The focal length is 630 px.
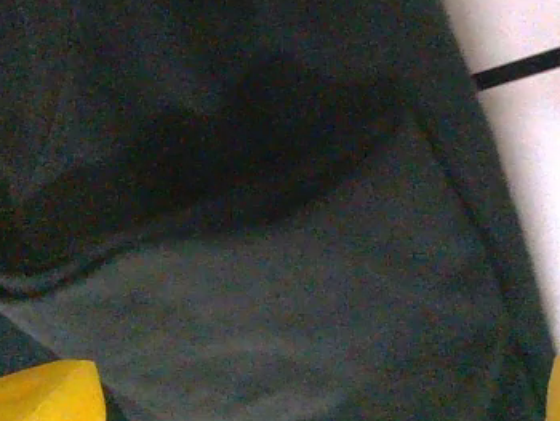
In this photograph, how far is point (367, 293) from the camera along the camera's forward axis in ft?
0.490

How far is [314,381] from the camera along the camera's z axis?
17.2cm

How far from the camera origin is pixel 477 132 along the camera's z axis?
0.428 ft

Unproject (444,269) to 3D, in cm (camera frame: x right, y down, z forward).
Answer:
(3.7, 1.3, 14.1)

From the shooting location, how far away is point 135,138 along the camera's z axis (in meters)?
0.160

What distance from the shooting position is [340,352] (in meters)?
0.161

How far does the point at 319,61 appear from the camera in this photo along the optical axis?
13.8cm

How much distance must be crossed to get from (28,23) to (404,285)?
11.4 cm

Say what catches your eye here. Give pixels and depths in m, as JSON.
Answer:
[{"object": "black cloth", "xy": [199, 88], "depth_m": 0.150}]

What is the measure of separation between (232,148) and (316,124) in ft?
0.073

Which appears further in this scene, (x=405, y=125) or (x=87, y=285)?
(x=87, y=285)

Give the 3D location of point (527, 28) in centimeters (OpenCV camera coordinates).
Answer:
(4.9, -3.6, 12.1)

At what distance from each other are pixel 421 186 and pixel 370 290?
2.8 cm

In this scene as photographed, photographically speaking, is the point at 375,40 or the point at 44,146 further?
the point at 44,146

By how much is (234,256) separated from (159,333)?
4.0cm

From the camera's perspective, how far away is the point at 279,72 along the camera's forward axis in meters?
0.142

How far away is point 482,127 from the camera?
0.130 metres

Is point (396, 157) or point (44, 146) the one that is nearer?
point (396, 157)
